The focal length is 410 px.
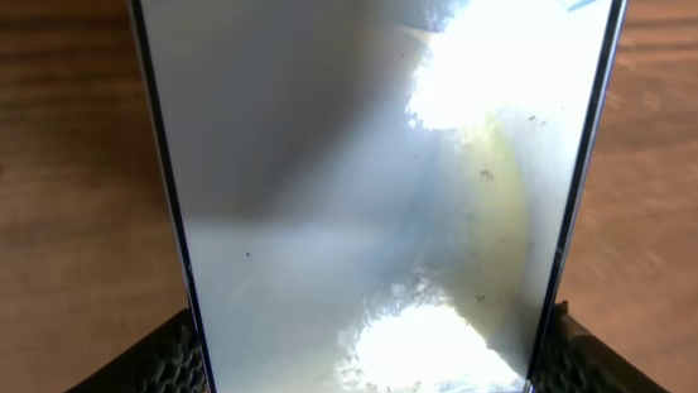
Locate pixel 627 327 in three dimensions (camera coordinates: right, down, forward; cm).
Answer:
(11.9, 5.6, 17.3)

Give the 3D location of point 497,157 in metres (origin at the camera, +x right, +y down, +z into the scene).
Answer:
(0.028, -0.007, 0.077)

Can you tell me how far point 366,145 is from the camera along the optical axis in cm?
7.6

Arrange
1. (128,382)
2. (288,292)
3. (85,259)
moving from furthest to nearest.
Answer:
1. (85,259)
2. (288,292)
3. (128,382)

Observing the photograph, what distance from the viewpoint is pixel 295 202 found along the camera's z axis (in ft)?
0.261

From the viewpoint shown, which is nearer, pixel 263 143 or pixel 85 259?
pixel 263 143

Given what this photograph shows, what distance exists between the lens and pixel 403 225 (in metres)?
0.082

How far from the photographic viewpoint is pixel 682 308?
6.74 inches

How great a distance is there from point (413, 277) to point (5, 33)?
0.320 feet

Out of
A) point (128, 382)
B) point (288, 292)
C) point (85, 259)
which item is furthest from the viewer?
point (85, 259)

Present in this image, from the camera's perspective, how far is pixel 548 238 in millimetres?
84

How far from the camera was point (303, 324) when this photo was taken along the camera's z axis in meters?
0.090

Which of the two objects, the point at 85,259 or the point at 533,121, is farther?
the point at 85,259

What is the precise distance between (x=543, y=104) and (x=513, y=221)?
0.92 inches

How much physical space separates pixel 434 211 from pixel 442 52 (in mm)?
30

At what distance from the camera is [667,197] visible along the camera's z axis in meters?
0.133

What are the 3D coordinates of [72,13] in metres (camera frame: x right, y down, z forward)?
(-0.056, -0.037, 0.083)

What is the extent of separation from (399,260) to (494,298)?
0.023 m

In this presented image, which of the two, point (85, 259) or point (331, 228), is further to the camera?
point (85, 259)

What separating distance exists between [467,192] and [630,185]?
83 mm

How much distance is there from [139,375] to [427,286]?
55mm

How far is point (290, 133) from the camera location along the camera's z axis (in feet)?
0.243

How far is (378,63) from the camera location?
0.232 ft
